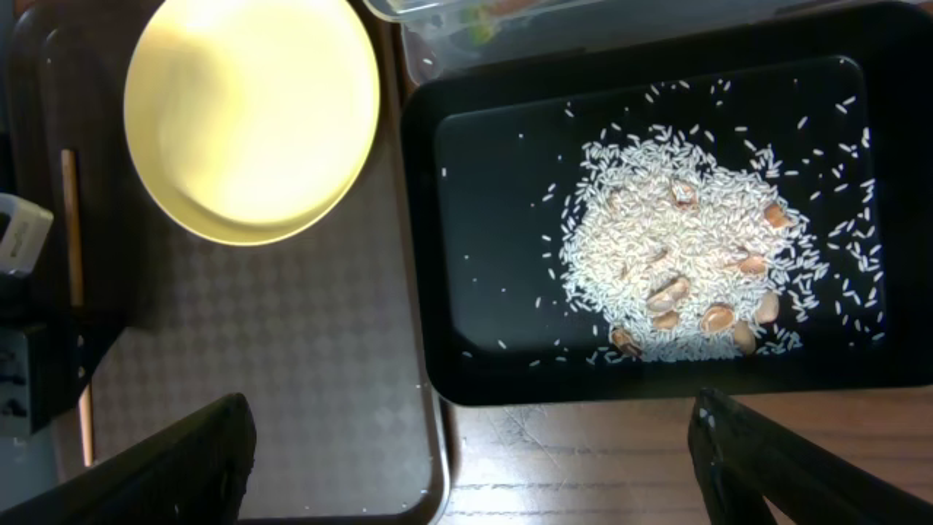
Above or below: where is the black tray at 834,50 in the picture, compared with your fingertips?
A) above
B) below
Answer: A
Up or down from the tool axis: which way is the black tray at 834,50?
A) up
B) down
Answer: A
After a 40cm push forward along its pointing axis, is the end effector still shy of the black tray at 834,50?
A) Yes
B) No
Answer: B
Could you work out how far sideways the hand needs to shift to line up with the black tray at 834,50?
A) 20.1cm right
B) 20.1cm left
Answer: A
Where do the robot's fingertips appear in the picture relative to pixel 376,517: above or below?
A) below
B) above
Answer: B
